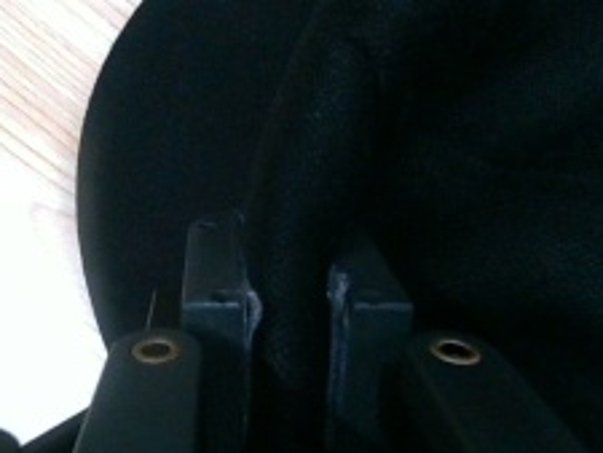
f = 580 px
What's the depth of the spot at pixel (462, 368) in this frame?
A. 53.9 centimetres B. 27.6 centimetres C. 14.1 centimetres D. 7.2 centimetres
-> D
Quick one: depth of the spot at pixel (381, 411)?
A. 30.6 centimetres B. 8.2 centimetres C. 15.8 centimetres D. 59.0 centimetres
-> B
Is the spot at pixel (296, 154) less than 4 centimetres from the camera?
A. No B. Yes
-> A
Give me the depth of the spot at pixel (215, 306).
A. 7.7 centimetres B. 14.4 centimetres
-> A
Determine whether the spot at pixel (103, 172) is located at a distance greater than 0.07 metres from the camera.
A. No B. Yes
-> B
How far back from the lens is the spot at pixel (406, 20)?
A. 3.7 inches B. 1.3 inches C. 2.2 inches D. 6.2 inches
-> A
